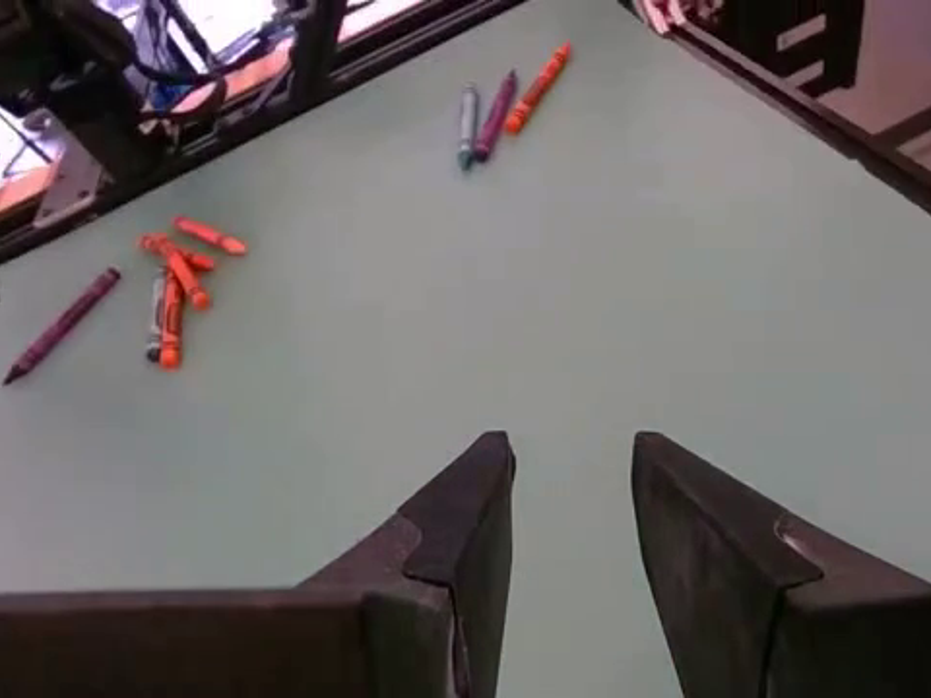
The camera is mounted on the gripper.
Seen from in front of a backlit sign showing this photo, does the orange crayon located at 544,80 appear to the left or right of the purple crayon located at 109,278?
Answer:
right
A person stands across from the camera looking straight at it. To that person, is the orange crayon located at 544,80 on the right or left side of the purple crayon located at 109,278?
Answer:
left
